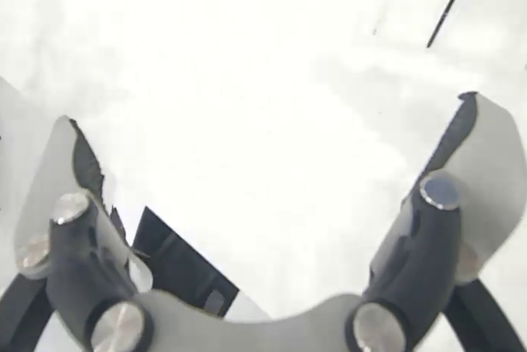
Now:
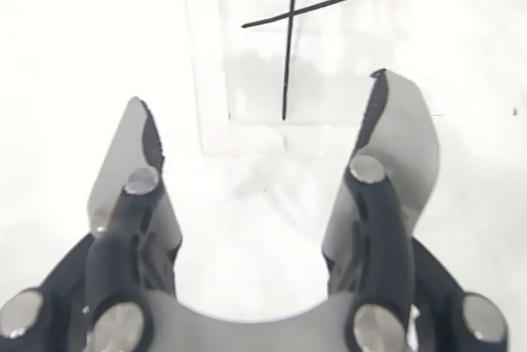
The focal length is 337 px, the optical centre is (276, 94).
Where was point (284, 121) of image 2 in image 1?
[428, 49]
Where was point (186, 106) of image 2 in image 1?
[338, 11]
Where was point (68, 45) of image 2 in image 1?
out of view
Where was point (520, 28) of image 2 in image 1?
out of view
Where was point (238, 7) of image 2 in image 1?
out of view
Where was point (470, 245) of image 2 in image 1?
out of view
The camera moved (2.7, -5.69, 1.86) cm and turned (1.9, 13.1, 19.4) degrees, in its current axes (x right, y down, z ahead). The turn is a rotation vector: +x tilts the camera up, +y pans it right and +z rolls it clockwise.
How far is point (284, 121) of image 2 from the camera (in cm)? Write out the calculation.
Same point in image 1: (428, 49)
Lens distortion: small
With the camera's turn undone = (428, 49) rotated by (-1.9, -13.1, -19.4) degrees = (324, 31)
Shift in y = 31 - 121 = -90 px
Pixels from centre = 31 - 94 = -63 px
Depth = (focal length * move down - pixels from centre * move ahead) / shift = (337 * (-5.69) - (-63) * 1.86) / (-90) = (-1917.53 - (-117.18)) / (-90) = -1800.35 / (-90) = 20.0 cm
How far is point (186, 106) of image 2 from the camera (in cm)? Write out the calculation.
Same point in image 1: (338, 11)
Lens distortion: small
With the camera's turn undone = (338, 11) rotated by (-1.9, -13.1, -19.4) degrees = (233, 20)
Shift in y = 20 - 106 = -86 px
Pixels from centre = 20 - 94 = -74 px
Depth = (focal length * move down - pixels from centre * move ahead) / shift = (337 * (-5.69) - (-74) * 1.86) / (-86) = (-1917.53 - (-137.64)) / (-86) = -1779.89 / (-86) = 20.7 cm
